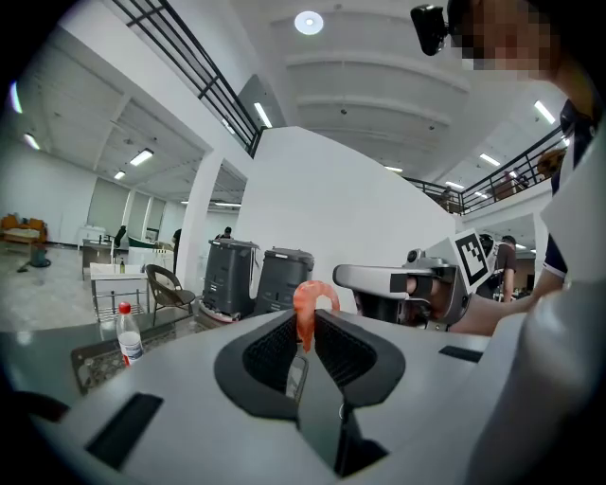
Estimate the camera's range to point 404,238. ~1.975 m
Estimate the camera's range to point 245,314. ~1.787 m
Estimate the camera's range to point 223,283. ~1.579 m
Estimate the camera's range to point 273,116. ~4.023 m
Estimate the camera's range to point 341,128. ~4.613 m
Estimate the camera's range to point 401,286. ~0.126 m
